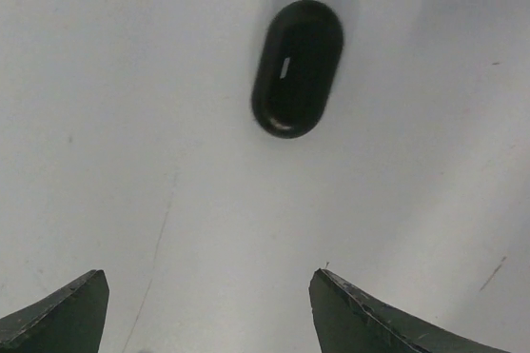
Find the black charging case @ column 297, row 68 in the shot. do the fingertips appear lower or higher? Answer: The fingertips are lower in the shot.
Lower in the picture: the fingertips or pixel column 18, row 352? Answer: In the picture, pixel column 18, row 352 appears lower than the fingertips.
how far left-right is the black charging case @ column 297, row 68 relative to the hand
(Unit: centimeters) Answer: About 4.3 centimeters right, I think.
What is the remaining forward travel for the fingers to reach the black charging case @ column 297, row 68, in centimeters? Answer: Looks like 10.8 centimeters.
